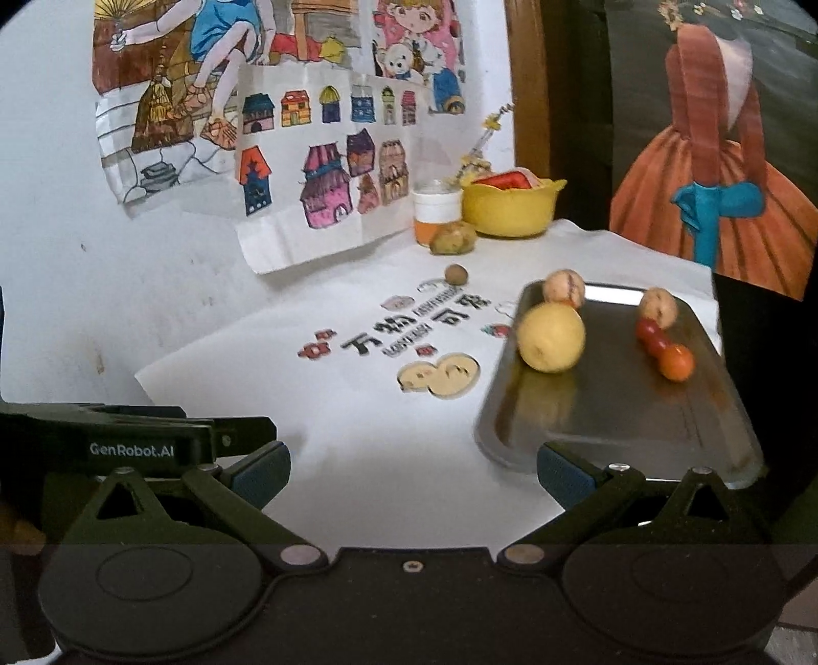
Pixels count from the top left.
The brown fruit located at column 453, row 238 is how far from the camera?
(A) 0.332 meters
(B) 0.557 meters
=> (B) 0.557 meters
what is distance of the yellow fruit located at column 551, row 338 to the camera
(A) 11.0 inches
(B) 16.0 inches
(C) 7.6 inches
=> (A) 11.0 inches
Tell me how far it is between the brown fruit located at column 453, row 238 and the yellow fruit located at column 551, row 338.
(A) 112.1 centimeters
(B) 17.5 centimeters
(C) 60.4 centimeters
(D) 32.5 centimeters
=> (D) 32.5 centimeters
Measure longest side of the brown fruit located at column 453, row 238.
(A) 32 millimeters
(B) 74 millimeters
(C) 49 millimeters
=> (B) 74 millimeters
